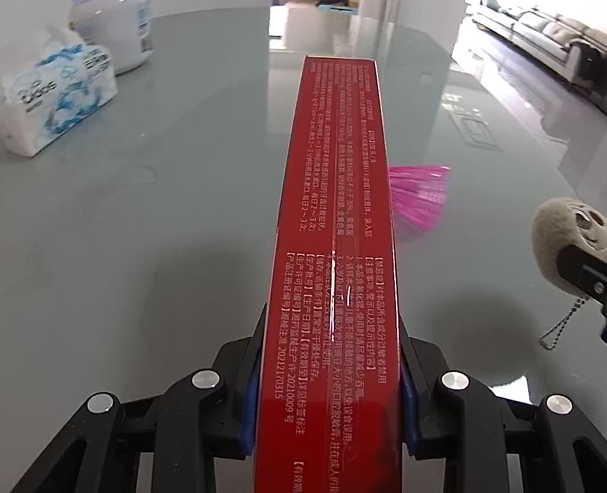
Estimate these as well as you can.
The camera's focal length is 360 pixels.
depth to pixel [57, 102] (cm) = 30.8
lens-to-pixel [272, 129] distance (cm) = 35.8
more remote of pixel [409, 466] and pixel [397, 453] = pixel [409, 466]
